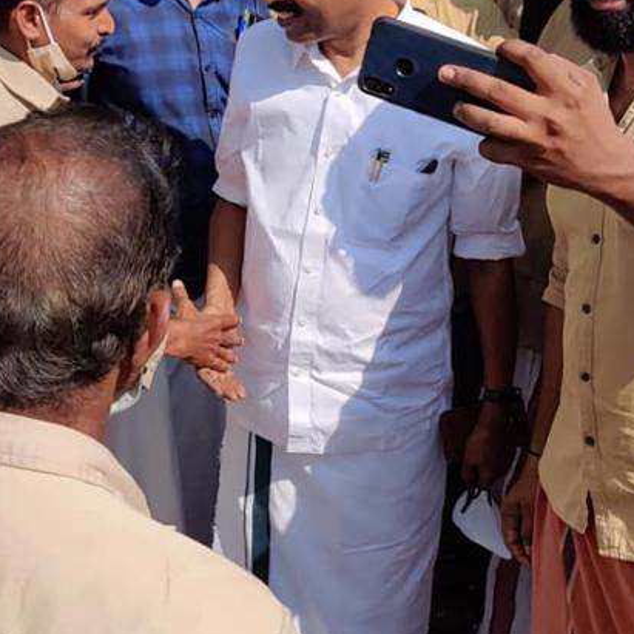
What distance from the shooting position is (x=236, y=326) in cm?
250

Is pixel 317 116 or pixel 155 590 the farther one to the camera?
pixel 317 116

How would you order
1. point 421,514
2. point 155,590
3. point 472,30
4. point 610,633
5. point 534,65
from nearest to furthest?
point 155,590 → point 534,65 → point 610,633 → point 421,514 → point 472,30

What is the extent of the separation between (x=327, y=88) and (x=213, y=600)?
5.13 ft

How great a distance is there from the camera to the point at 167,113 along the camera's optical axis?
3.10m

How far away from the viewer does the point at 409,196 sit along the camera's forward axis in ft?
7.93

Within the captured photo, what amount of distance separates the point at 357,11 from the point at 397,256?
54 centimetres

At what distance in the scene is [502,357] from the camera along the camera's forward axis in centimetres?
261

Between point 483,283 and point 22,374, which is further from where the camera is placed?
point 483,283

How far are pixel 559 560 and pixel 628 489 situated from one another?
320 mm

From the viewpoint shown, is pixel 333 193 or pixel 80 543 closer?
pixel 80 543

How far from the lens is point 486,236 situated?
97.8 inches

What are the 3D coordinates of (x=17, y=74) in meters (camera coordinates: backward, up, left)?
(-2.61, 0.58, 0.72)

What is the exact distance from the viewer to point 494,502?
282 centimetres

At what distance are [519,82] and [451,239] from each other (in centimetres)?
95

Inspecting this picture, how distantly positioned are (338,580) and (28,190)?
1705 mm

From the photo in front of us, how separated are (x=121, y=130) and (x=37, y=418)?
0.36 m

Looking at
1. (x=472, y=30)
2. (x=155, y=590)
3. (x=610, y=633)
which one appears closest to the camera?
(x=155, y=590)

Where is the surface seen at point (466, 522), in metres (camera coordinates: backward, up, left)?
(-2.88, -0.49, -0.36)

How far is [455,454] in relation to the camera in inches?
107

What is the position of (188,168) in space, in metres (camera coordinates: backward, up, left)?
(-3.09, 0.41, 0.36)

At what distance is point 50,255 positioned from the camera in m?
1.17

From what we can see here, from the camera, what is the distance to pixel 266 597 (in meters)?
1.13
